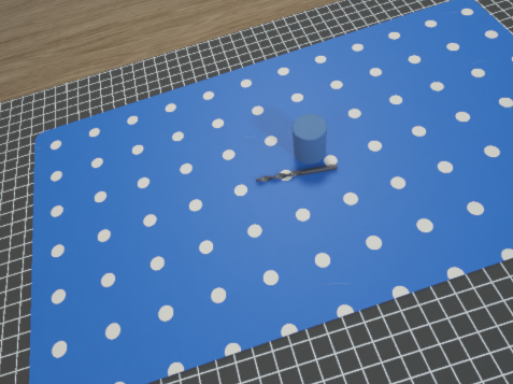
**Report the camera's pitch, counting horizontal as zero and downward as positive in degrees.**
Around 58 degrees.

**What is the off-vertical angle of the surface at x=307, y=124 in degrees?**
Around 90 degrees.

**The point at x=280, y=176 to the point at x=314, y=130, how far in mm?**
Around 42 mm.

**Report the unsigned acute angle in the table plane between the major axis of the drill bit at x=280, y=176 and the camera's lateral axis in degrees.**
Around 7 degrees.

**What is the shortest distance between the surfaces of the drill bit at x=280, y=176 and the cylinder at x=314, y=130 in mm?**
Around 5 mm.

